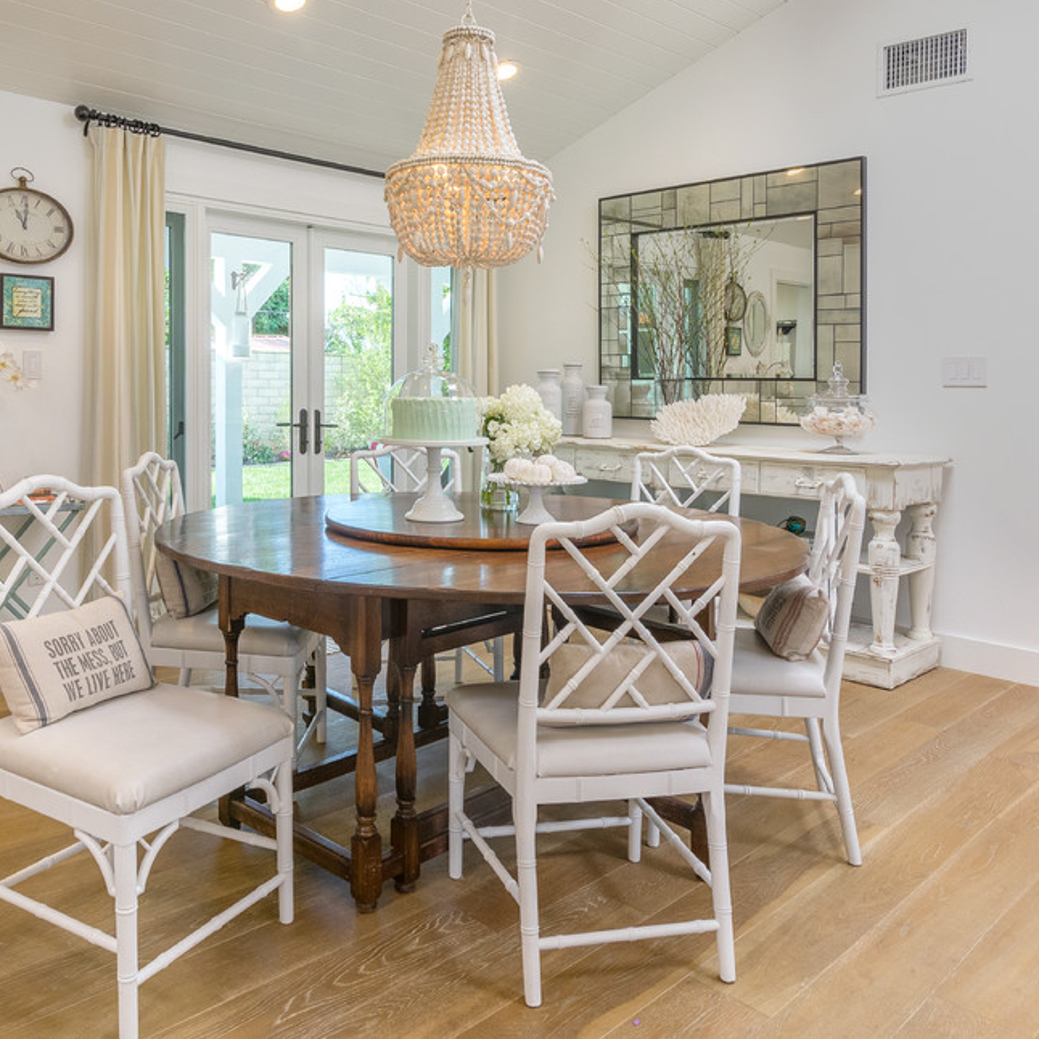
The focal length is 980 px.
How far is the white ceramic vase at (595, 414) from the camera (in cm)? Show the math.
Endpoints: (597, 384), (597, 438)
Physical size ≈ 27.3 cm
Apparent size = 438 - 384 = 54 px
Depth = focal length × physical size / apparent size = 980 × 27.3 / 54 = 495.4 cm
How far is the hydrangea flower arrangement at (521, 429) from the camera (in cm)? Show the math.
Endpoints: (487, 436), (559, 419)
Physical size ≈ 19.1 cm
Apparent size = √((559 - 487)² + (436 - 419)²) = 74 px
Depth = focal length × physical size / apparent size = 980 × 19.1 / 74 = 252.9 cm
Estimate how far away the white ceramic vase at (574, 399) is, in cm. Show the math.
Endpoints: (573, 363), (573, 435)
Physical size ≈ 37.9 cm
Apparent size = 435 - 363 = 72 px
Depth = focal length × physical size / apparent size = 980 × 37.9 / 72 = 515.9 cm
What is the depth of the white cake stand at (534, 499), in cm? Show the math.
Endpoints: (486, 478), (586, 481)
Physical size ≈ 26.0 cm
Apparent size = √((586 - 486)² + (481 - 478)²) = 100 px
Depth = focal length × physical size / apparent size = 980 × 26.0 / 100 = 254.8 cm
